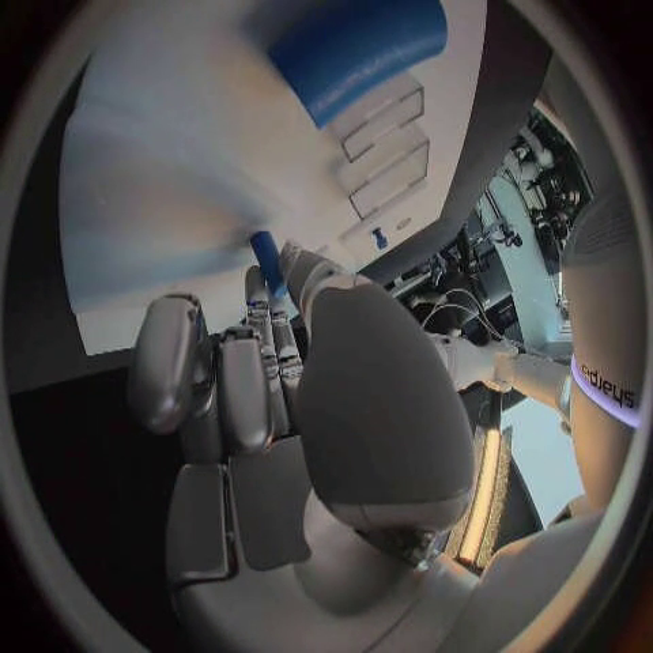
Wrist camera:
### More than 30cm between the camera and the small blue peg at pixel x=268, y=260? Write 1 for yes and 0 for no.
0

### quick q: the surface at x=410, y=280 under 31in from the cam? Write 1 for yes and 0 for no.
0

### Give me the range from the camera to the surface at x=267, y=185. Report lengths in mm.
Close to 101mm.

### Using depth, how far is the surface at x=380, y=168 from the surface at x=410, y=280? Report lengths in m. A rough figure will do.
Looks like 1.66m.

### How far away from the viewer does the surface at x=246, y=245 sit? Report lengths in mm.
141mm from the camera.

